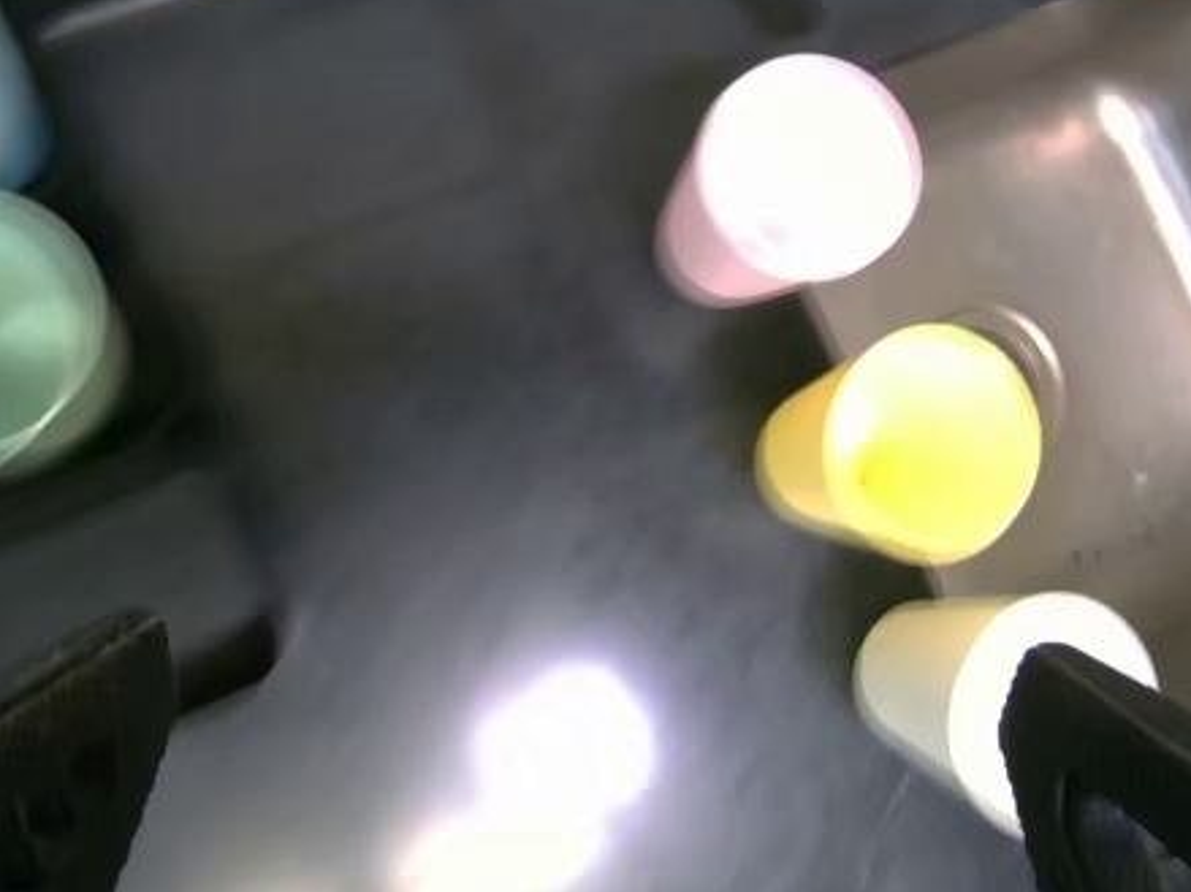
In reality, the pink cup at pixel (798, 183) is 9 centimeters wide.
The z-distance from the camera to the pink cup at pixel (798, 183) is 32 centimeters.
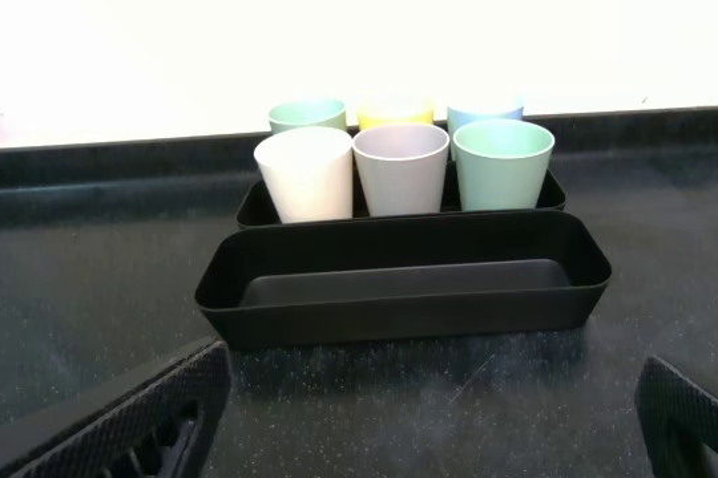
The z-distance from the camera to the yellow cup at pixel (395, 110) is 45 centimeters.
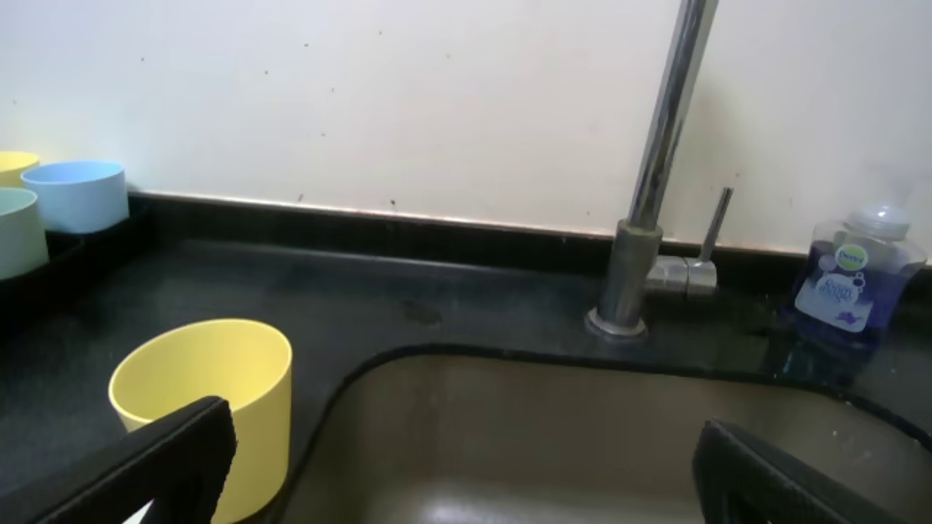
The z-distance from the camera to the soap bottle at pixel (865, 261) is 40 centimeters.
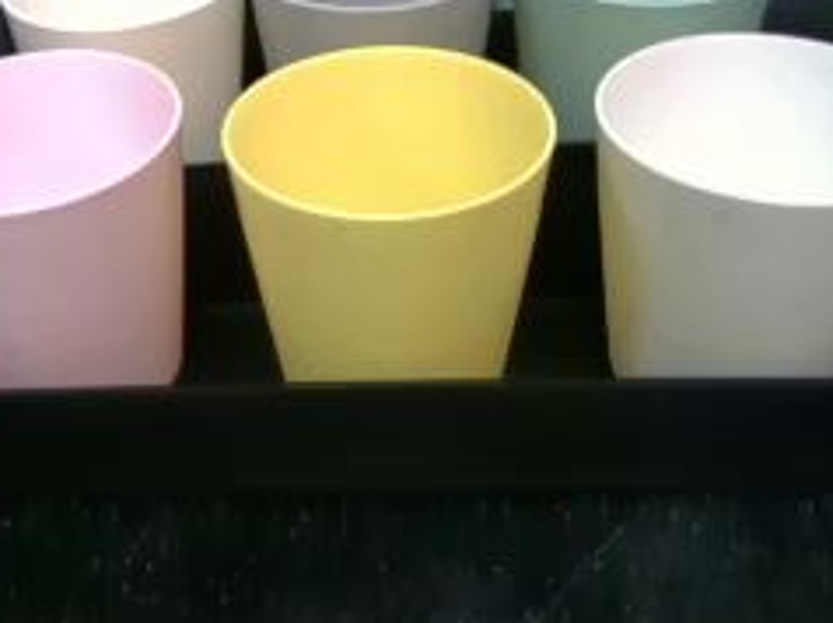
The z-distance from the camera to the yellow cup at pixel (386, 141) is 31 centimeters.
